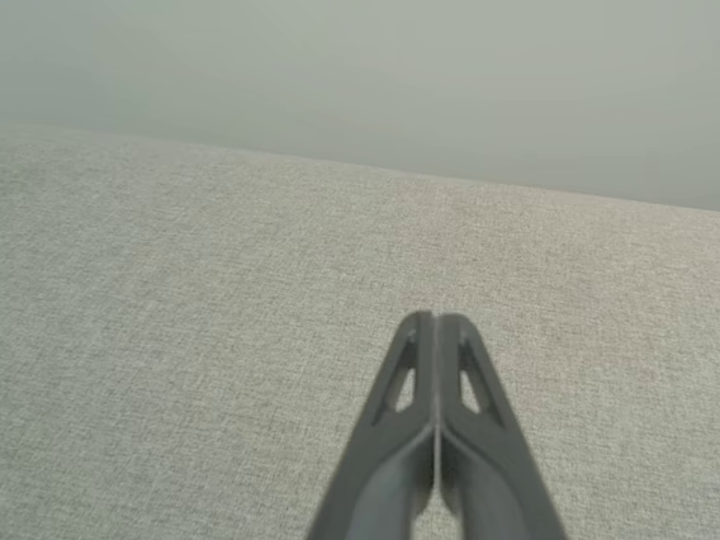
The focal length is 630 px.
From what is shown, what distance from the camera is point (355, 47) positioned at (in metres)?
0.640

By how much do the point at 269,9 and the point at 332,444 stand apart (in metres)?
0.516

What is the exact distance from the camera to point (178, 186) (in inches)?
16.58

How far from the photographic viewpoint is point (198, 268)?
34.4 cm

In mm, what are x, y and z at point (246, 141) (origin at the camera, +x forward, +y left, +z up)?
(746, 131, 151)

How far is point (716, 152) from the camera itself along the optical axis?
60.4 centimetres

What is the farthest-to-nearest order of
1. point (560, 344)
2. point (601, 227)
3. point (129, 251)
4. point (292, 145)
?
point (292, 145), point (601, 227), point (129, 251), point (560, 344)

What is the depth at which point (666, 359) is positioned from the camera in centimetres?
29.6

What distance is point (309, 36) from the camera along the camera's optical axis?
2.121 feet

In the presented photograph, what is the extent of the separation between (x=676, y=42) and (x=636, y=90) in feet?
0.180

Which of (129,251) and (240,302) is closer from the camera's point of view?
(240,302)

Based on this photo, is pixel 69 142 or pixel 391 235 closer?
pixel 391 235

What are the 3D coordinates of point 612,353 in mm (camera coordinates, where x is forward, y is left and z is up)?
(298, -125, -41)

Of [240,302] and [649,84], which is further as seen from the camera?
[649,84]

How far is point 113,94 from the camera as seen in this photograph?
754 millimetres

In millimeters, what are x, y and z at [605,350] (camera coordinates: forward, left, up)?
(299, -122, -40)

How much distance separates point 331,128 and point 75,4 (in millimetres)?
304

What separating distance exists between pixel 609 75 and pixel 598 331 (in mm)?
376

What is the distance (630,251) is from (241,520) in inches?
10.90

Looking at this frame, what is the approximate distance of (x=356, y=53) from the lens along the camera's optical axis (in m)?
0.643

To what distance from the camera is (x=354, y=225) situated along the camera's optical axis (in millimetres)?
388

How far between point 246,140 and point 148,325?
47.0cm

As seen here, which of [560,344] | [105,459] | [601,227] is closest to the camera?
[105,459]
